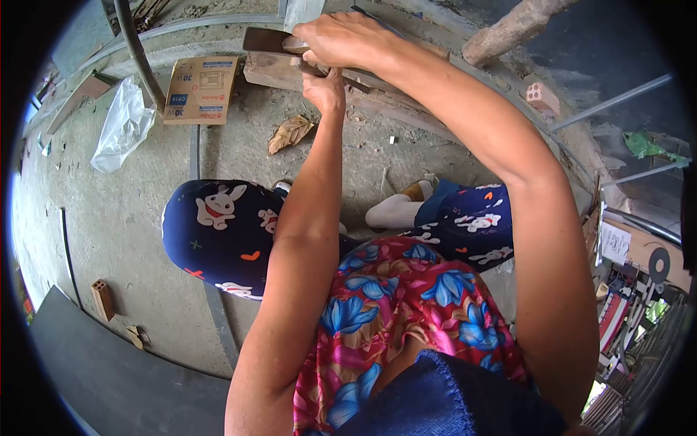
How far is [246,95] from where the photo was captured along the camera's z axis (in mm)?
473

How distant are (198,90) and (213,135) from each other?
0.456ft

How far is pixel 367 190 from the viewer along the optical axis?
24.73 inches

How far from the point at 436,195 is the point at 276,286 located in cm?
41.6

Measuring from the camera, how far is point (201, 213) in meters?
0.19

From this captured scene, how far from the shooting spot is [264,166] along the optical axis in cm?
54.4

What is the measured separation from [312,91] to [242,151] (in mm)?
289

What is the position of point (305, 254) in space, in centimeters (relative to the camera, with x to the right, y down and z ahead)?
(-5.5, 3.8, 24.1)

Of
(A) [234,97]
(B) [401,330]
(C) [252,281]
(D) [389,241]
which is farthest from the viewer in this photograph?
(A) [234,97]

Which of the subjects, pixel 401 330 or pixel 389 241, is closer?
pixel 401 330

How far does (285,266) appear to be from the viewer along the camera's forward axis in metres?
0.23

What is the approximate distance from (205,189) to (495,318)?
32.7 cm

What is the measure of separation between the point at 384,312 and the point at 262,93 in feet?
1.89

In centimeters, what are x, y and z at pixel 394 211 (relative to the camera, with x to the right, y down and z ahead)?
(9.5, -1.8, 55.2)

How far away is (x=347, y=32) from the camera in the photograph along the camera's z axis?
16.3cm

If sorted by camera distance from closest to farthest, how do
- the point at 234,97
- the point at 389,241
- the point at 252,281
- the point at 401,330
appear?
the point at 401,330
the point at 252,281
the point at 389,241
the point at 234,97

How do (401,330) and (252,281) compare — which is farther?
(252,281)

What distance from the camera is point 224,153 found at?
503 mm

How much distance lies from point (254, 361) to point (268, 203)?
19.0 centimetres

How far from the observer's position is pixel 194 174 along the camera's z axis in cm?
45.9

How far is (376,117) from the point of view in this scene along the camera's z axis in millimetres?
581

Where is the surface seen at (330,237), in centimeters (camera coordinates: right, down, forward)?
(-3.2, 2.3, 27.9)
